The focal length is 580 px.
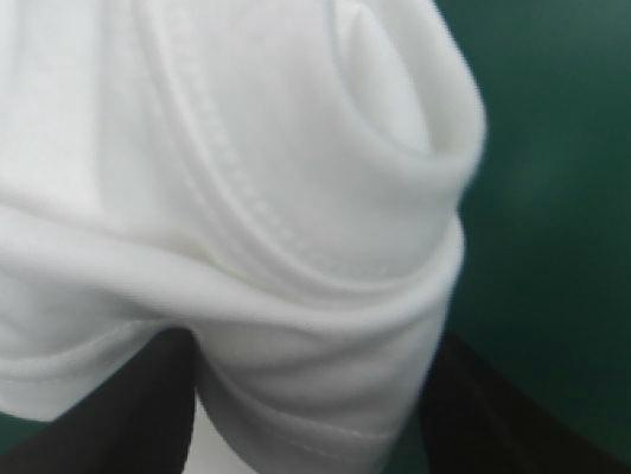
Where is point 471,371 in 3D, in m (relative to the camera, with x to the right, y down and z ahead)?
(0.027, 0.023, 0.102)

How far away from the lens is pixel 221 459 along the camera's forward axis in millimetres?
147

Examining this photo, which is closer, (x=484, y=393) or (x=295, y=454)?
(x=484, y=393)

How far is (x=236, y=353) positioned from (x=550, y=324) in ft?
0.19

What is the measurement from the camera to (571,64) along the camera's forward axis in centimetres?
10.0

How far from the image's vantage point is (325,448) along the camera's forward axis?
11.4 centimetres

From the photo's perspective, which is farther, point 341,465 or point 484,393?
point 341,465

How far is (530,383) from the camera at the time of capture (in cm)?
11.7

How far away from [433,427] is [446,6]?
3.06 inches

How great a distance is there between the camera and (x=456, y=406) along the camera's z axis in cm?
10.1

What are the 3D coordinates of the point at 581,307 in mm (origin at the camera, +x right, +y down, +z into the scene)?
(48, 13, 109)

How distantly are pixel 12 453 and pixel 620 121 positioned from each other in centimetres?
10.3

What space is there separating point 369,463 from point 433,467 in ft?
0.04

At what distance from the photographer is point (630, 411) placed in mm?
110

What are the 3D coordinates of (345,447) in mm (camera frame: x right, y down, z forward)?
(6, 40, 114)

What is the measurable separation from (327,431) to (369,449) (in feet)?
0.03

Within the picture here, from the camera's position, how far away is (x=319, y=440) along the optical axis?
0.11 meters

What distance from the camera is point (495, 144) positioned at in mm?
108

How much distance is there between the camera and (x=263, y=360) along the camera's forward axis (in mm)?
102
